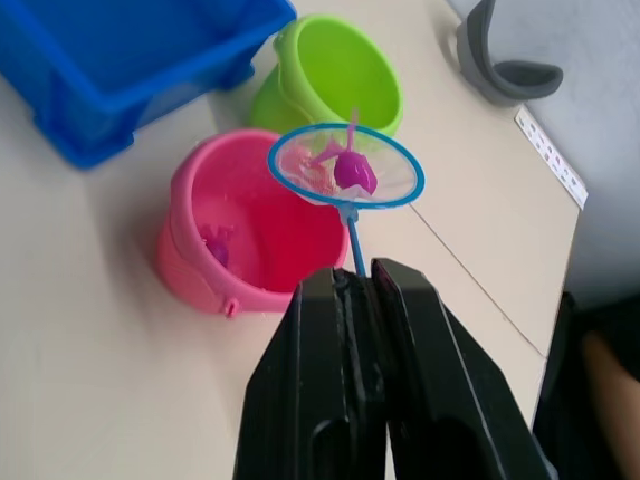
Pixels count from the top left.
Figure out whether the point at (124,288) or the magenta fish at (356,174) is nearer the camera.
That would be the magenta fish at (356,174).
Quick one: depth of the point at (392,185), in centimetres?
Depth: 19.5 cm.
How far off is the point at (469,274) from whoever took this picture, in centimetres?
Somewhere near 46.9 cm.
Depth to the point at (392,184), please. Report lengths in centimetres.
About 19.6 cm from the camera.
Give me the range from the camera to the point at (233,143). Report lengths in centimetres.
Depth: 25.8 cm.
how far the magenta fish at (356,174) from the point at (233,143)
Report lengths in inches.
It comes to 3.7 in.
